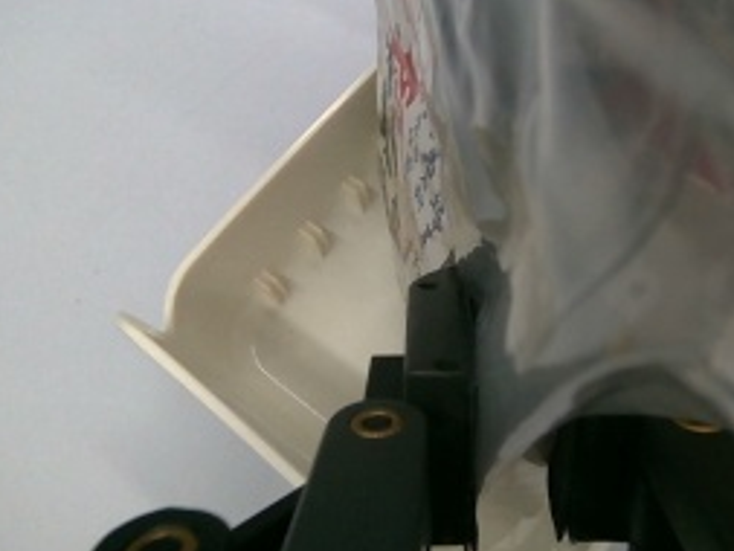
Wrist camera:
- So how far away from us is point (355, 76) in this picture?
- Around 292 millimetres.
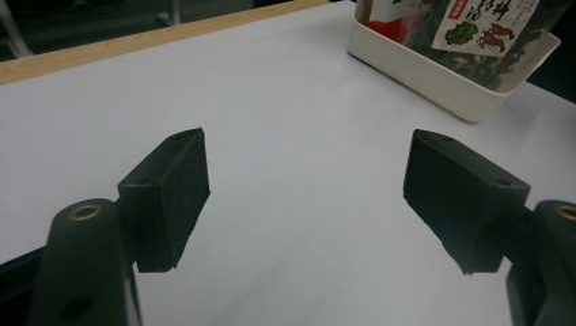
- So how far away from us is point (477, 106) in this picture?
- Around 352 millimetres.
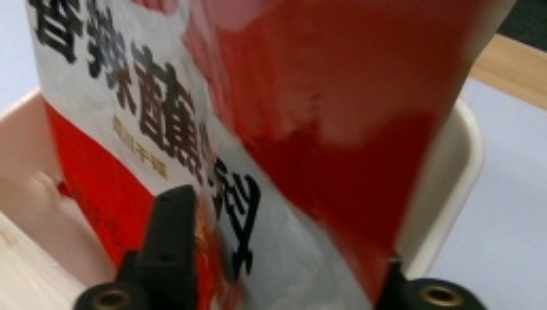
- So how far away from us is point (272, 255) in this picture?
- Around 64 millimetres.
